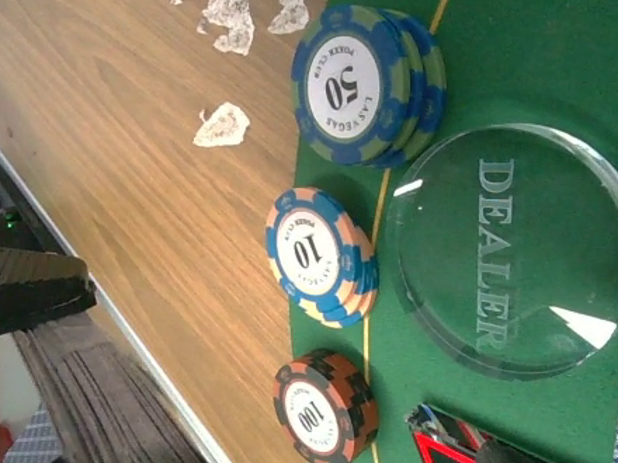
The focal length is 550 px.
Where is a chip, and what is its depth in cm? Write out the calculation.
Pixel: (323, 401)
Opposite edges: (297, 359), (356, 456)
Span in the image = √((356 - 297)² + (456 - 359)²) = 114 px
Real span ≈ 3.7 cm
Depth = focal length · real span / span in the image = 550 · 3.7 / 114 = 17.9 cm
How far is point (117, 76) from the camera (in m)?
0.26
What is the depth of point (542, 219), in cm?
11.7
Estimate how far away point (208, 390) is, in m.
0.27
